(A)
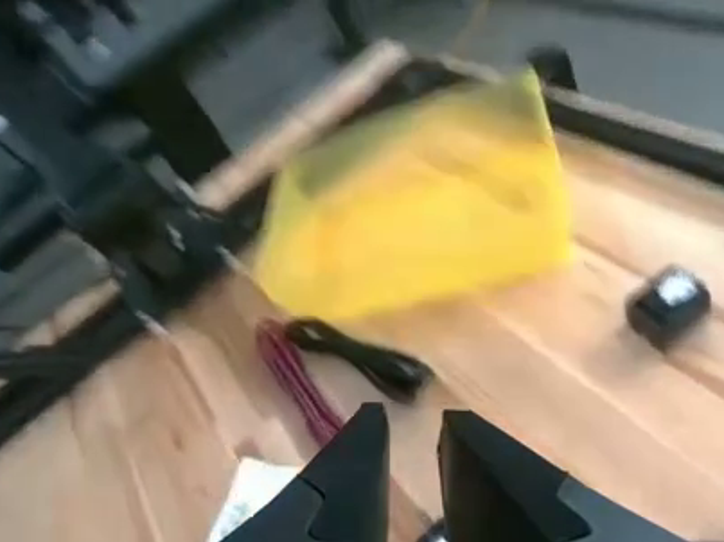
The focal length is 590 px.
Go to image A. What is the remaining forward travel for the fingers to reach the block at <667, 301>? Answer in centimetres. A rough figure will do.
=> 25 centimeters
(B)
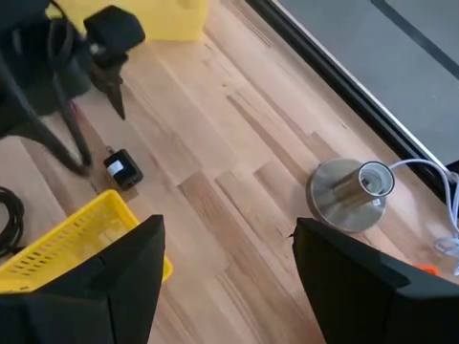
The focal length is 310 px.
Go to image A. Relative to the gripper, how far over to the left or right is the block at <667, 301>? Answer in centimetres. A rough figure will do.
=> 18 centimeters right
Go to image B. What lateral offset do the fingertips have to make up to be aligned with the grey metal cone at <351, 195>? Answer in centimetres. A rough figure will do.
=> 17 centimeters right
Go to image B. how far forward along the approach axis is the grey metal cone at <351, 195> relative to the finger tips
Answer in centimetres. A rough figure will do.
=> 24 centimeters
